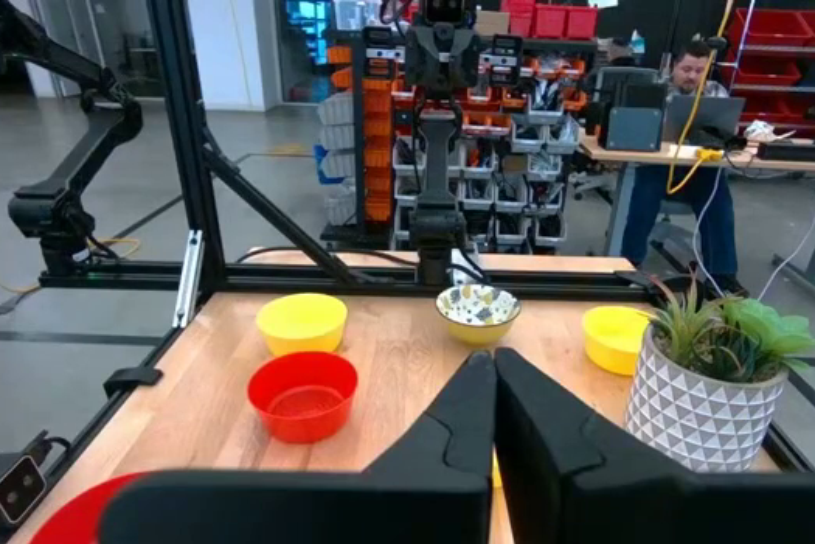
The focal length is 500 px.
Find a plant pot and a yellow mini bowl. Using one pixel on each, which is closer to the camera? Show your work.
Plant pot: pixel (696, 417), depth ≈ 46.2 cm
Yellow mini bowl: pixel (478, 310), depth ≈ 74.2 cm
Compare the depths: 46.2 < 74.2
Closer to the camera: plant pot
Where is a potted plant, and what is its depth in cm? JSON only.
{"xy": [721, 344], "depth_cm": 45.1}
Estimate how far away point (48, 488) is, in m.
0.463
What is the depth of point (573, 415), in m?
0.073
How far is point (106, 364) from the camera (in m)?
1.976
